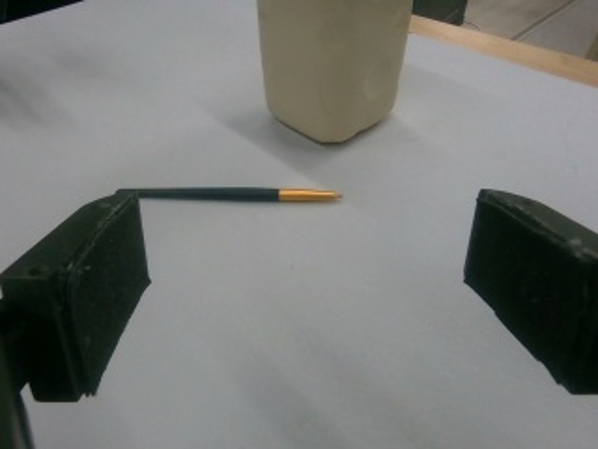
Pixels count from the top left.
- depth of the surface at (563,135): 0.301 m
- the pencil at (238,195) camera depth: 0.257 m
- how much farther the surface at (471,23) is than the surface at (249,40): 1.695 m
- farther-by the surface at (27,124) vs the surface at (352,75): 0.075 m
- the surface at (548,345) observed depth: 0.080 m
